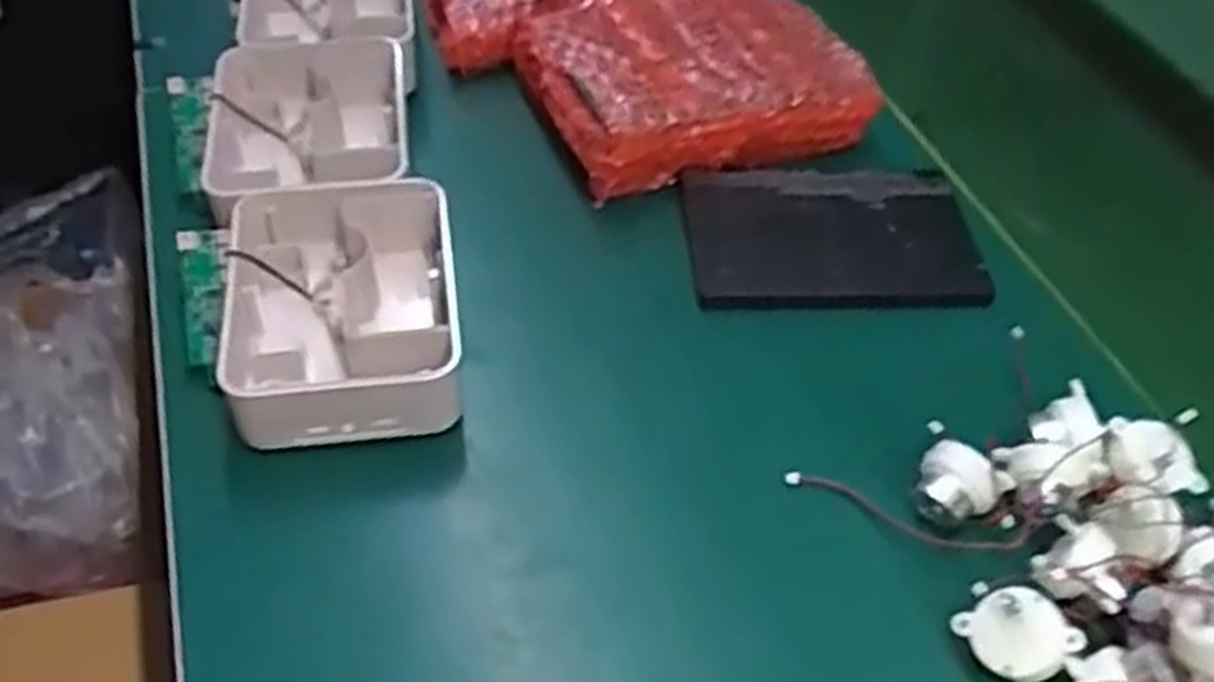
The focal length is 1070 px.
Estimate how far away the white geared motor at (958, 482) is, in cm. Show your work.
Opposite edges: (915, 486), (1012, 486)
Real span ≈ 4.1 cm
Span in pixels = 1012 - 915 = 97 px
Distance from the camera = focal length × real span / span in pixels = 1070 × 4.1 / 97 = 45.2 cm
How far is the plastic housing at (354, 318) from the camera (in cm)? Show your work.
Opposite edges: (337, 184), (337, 444)
Real span ≈ 11.9 cm
Span in pixels = 444 - 184 = 260 px
Distance from the camera = focal length × real span / span in pixels = 1070 × 11.9 / 260 = 49.0 cm
